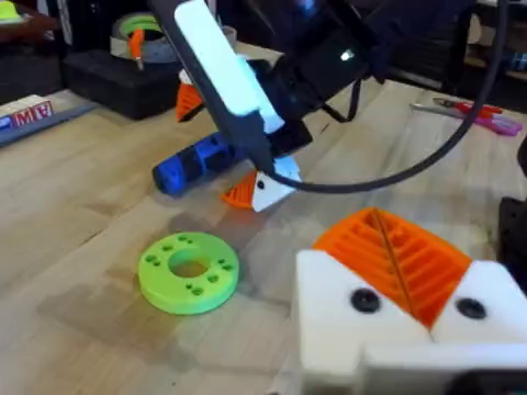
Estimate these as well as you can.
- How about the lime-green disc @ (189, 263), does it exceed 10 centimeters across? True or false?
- False.
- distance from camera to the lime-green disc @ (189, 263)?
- 377 millimeters, roughly.
